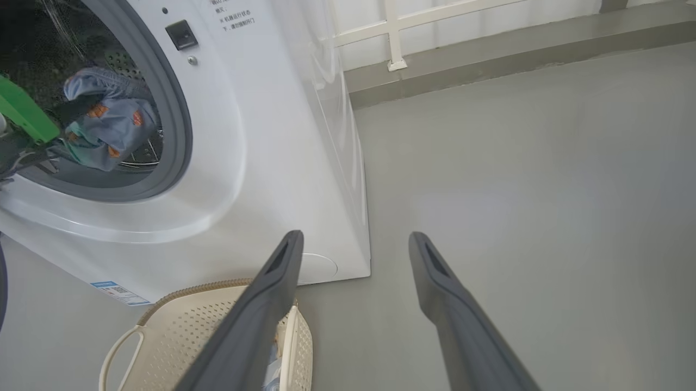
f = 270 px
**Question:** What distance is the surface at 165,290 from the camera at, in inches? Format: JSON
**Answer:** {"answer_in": 20.9}

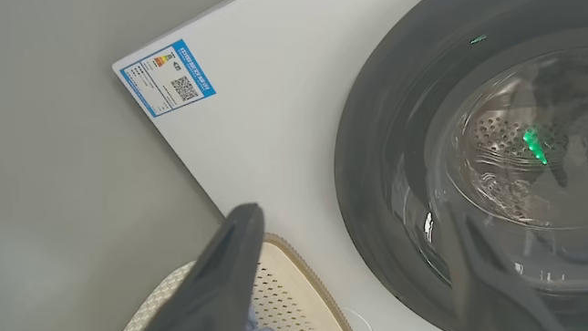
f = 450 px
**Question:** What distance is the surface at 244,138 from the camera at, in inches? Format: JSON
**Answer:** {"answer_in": 20.6}

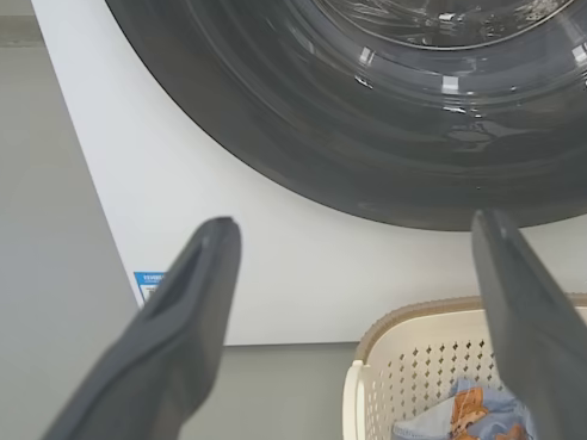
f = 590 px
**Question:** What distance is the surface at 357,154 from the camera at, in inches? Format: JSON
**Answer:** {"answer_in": 16.4}

